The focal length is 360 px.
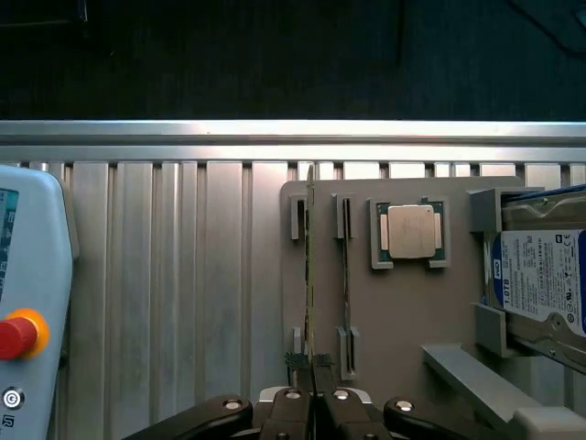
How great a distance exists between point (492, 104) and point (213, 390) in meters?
1.276

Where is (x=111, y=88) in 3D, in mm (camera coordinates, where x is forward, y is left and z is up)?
(1179, 597, 448)

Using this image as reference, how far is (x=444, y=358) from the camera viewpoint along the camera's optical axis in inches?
10.90

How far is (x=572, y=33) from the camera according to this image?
4.046ft

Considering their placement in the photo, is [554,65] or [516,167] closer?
[516,167]

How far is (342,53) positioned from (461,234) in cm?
106.4

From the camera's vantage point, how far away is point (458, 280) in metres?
0.303

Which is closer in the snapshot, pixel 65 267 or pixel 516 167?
pixel 65 267

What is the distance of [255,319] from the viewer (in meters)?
0.310

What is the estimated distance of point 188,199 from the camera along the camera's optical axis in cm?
31.6

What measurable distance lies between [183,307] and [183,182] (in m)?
0.108

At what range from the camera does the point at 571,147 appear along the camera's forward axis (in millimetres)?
317

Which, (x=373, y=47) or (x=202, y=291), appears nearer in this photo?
(x=202, y=291)

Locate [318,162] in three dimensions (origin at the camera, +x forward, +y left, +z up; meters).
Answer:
(0.317, -0.023, 0.054)

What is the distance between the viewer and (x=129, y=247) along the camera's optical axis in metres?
0.314

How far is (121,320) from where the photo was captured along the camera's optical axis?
311mm

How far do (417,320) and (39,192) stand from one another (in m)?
0.318
